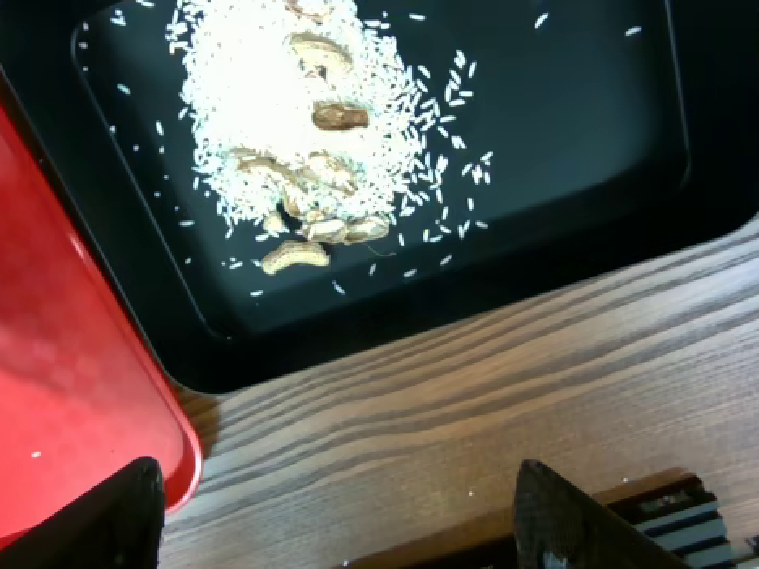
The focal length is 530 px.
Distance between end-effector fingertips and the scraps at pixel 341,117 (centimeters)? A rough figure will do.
17 cm
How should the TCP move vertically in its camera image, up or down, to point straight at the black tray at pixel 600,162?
up
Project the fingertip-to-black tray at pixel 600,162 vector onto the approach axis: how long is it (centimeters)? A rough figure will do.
17 cm
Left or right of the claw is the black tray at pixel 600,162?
right
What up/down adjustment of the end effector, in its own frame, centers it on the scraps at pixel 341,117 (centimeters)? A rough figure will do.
4 cm up
